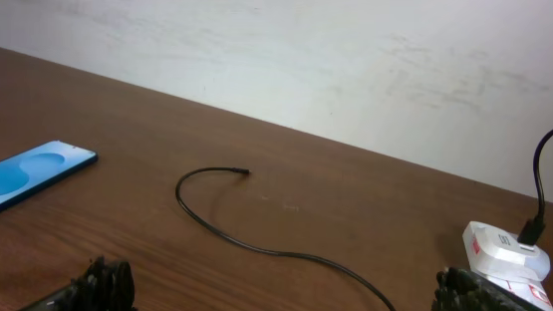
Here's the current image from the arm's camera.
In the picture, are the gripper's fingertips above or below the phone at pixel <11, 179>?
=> Below.
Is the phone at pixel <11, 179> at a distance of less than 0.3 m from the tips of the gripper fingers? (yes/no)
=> No.
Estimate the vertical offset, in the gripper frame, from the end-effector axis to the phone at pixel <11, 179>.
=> Down: 0.098 m.
